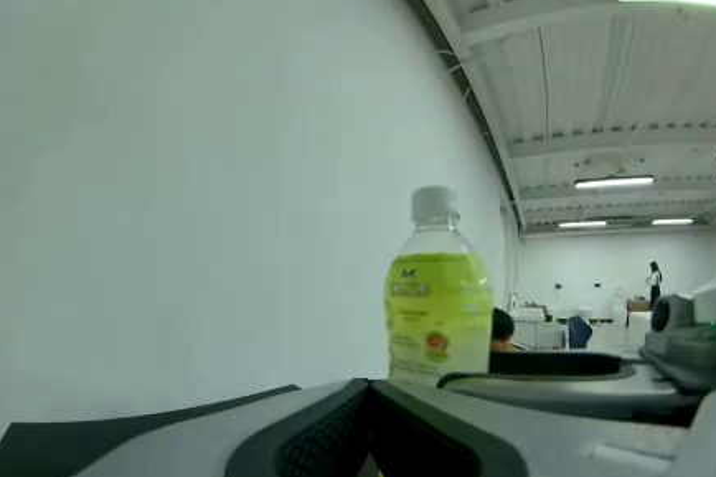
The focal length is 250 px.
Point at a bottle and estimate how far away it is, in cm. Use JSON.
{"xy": [438, 289], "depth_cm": 11.7}
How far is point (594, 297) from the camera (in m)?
4.959
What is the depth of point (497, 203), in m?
2.980
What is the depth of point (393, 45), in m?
0.832
